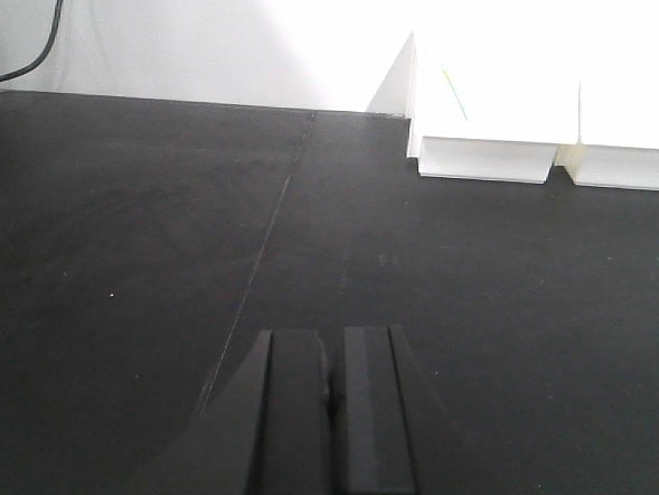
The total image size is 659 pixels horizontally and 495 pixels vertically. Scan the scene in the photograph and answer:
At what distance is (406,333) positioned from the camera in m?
0.373

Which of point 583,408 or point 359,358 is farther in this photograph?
point 583,408

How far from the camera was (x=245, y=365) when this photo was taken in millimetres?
100

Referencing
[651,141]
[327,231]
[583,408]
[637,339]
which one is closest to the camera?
[583,408]

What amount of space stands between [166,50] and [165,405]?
1.878ft

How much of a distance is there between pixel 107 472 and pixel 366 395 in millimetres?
237

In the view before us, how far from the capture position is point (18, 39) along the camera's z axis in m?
0.751

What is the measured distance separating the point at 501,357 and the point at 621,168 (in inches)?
12.19

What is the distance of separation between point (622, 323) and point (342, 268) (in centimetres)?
20.1

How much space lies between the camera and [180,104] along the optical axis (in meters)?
0.760

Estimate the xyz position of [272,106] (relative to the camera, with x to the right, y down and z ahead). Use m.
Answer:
(-0.080, -0.198, 0.770)

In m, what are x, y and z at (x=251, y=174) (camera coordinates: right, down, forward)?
(-0.082, -0.077, 0.578)

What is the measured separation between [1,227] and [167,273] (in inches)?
6.56

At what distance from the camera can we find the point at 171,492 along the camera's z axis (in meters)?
0.067

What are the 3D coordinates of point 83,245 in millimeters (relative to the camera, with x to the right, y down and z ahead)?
(-201, -1, 453)

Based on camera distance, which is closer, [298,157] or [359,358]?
[359,358]

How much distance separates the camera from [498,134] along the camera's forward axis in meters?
0.533

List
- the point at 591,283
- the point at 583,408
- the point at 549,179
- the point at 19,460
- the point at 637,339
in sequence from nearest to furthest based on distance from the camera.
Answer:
the point at 19,460 → the point at 583,408 → the point at 637,339 → the point at 591,283 → the point at 549,179

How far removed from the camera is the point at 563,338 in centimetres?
37.2

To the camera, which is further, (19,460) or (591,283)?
(591,283)

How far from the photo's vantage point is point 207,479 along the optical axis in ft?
0.227

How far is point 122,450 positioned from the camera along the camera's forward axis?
28.9 cm

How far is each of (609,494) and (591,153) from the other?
0.366 m
